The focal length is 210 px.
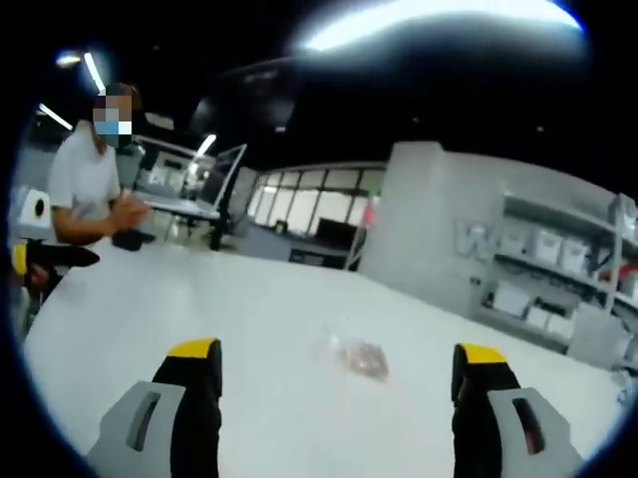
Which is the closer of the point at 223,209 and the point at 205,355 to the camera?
the point at 205,355

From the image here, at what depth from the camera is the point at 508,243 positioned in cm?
151.2

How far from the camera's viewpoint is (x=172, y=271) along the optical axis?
37.0 centimetres

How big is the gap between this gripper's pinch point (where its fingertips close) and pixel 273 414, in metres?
0.126

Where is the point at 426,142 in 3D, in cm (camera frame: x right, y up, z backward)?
(136.5, 155.2, -260.2)

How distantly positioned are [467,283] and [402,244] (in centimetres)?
100.0

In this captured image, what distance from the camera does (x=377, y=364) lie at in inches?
11.53

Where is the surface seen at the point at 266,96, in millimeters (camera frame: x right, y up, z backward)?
(-228, 526, -561)

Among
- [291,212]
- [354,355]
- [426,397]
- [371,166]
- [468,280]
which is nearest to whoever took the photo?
[426,397]

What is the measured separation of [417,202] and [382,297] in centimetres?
221.7

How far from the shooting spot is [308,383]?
215 millimetres

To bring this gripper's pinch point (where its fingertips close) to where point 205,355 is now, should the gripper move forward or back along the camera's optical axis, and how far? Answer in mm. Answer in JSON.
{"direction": "back", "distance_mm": 50}

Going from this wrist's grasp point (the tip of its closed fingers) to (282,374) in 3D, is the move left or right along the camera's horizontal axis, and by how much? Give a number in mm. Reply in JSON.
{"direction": "left", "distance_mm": 72}

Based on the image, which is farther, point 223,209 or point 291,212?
point 291,212

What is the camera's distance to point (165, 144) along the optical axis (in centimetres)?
409.7

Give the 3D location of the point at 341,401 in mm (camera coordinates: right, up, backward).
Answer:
(10, -176, -195)

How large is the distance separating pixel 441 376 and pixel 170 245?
79.3cm

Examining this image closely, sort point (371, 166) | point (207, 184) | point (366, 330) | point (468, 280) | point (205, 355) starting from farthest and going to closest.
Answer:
point (371, 166) > point (468, 280) > point (207, 184) > point (366, 330) > point (205, 355)

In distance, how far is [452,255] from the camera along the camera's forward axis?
90.61 inches

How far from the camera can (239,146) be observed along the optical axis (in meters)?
0.610

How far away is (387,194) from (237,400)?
3.017 meters

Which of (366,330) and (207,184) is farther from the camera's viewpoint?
(207,184)

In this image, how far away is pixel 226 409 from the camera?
0.132 m

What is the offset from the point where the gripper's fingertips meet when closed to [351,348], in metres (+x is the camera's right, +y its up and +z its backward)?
(0.021, -0.117, -0.209)

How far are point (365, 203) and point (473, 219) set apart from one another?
211.4cm

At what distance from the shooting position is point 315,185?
4.770m

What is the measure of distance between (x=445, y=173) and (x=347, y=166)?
2279 mm
